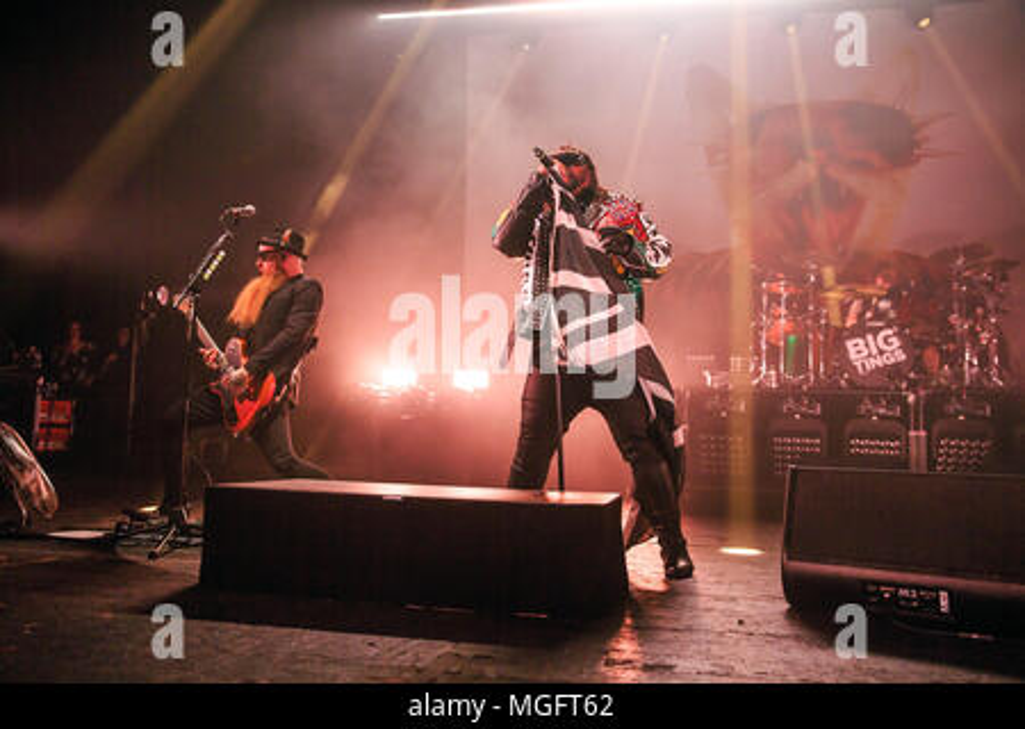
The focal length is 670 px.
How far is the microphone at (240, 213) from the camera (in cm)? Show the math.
Opposite edges: (221, 216), (256, 210)
Real size across the view ≈ 16.5 cm
Apparent size = √((256 − 221)² + (216 − 210)²) = 36 px
Depth = focal length × real size ÷ apparent size = 670 × 16.5 ÷ 36 = 307.1 cm
